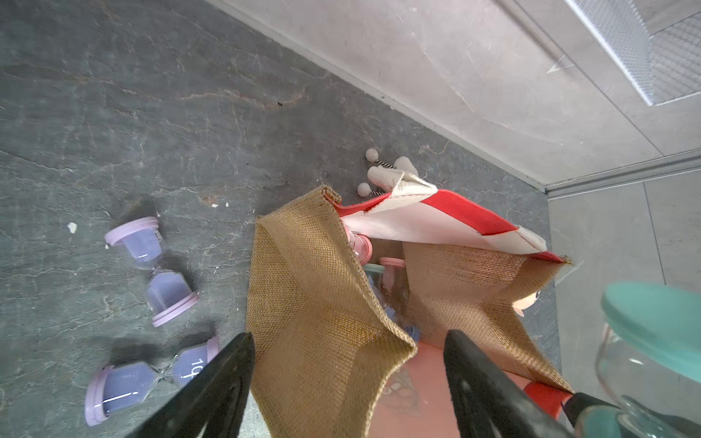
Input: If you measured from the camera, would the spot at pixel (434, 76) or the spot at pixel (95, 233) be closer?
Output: The spot at pixel (95, 233).
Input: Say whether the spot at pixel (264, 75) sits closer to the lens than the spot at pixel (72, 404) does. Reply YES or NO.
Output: NO.
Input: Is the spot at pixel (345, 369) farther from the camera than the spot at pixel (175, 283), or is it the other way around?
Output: The spot at pixel (175, 283).
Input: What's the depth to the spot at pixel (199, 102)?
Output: 0.328m.
